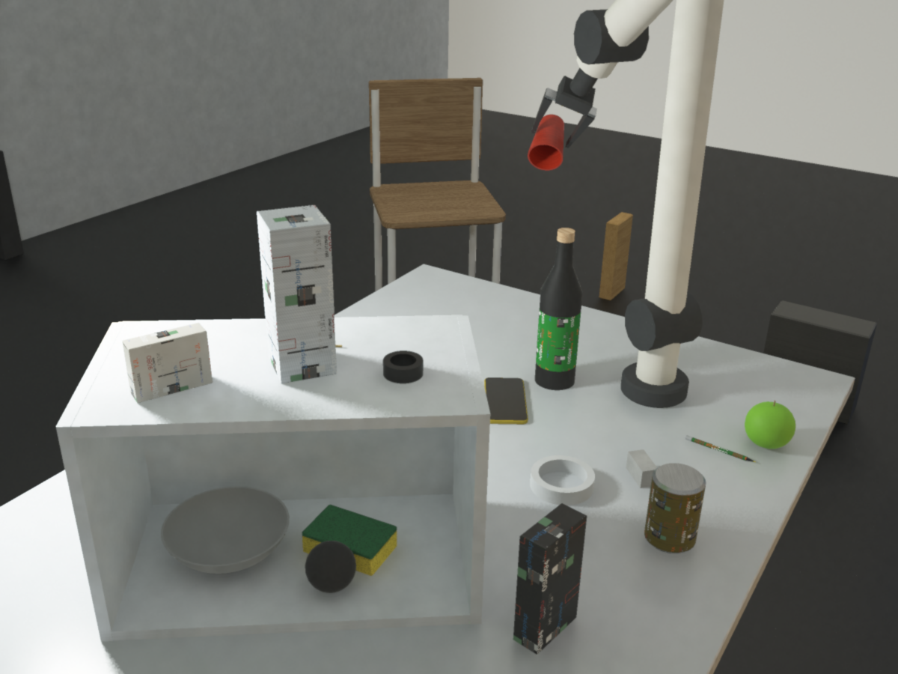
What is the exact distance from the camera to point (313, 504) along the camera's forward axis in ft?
4.559

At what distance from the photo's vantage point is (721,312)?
364.8 centimetres

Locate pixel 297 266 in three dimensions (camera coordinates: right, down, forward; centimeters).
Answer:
(-17.1, -7.9, 105.0)

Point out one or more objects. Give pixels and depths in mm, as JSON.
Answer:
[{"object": "cup", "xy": [548, 144], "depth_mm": 1856}, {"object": "ball", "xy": [330, 566], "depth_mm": 1186}]

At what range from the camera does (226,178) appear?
5.063 meters

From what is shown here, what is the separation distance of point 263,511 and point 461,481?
0.967 feet

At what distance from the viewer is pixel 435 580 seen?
49.12 inches

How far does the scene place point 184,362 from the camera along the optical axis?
42.32 inches

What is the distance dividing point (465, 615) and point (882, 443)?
2098 millimetres

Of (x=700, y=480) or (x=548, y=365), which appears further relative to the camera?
(x=548, y=365)

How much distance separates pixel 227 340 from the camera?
1206 mm

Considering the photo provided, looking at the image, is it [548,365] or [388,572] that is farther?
[548,365]

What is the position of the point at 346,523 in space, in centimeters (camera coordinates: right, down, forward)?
(-14.2, 26.0, 129.5)

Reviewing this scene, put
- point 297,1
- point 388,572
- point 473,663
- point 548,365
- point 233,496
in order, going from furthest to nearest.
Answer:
1. point 297,1
2. point 548,365
3. point 233,496
4. point 388,572
5. point 473,663

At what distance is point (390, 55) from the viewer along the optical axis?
19.988ft

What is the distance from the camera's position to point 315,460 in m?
1.370

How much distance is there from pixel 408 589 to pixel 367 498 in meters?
0.208

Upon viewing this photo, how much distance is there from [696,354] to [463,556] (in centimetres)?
81.3
